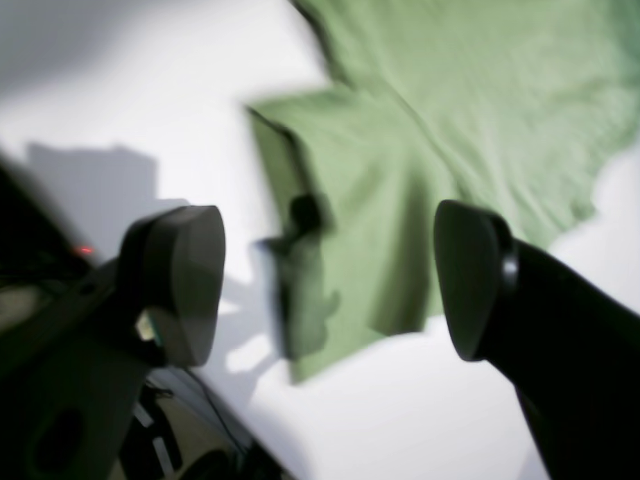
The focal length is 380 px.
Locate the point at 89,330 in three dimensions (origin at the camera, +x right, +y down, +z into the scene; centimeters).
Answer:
(-4.0, 1.6, 6.6)

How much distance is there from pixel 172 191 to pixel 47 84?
6.3 centimetres

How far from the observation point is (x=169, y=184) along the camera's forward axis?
181mm

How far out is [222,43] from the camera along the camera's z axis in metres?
0.186

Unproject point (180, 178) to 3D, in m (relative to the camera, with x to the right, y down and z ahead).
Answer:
(-0.067, -0.029, 0.183)

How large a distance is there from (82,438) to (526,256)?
0.295 ft

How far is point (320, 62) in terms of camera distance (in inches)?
8.57

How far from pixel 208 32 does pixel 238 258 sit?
11.0 cm

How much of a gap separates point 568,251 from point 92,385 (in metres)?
0.409

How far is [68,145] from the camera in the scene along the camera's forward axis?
15.9 centimetres

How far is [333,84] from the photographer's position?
22.3 centimetres

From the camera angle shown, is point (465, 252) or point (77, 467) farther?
point (465, 252)

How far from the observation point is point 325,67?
0.220 metres

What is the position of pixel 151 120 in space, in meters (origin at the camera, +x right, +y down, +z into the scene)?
(-0.076, -0.054, 0.173)

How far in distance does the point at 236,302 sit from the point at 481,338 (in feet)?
0.476

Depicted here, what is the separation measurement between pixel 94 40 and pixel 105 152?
0.046m

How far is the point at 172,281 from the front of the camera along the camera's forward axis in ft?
0.250

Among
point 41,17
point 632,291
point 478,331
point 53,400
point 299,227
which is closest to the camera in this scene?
point 53,400

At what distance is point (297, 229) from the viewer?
8.57 inches

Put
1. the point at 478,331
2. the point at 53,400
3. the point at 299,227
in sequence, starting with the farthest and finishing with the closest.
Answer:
1. the point at 299,227
2. the point at 478,331
3. the point at 53,400

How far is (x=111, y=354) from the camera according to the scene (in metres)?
0.072

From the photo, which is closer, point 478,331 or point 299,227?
point 478,331

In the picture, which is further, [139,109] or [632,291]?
[632,291]
